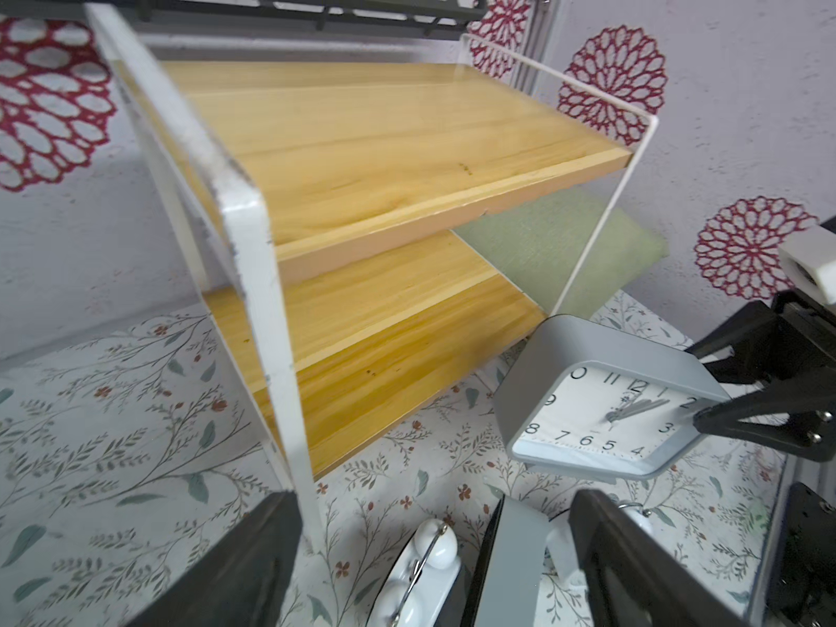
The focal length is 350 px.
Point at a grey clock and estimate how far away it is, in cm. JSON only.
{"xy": [600, 397], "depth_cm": 23.2}
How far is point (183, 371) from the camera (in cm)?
43.5
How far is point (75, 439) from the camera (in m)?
0.365
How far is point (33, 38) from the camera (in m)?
0.310
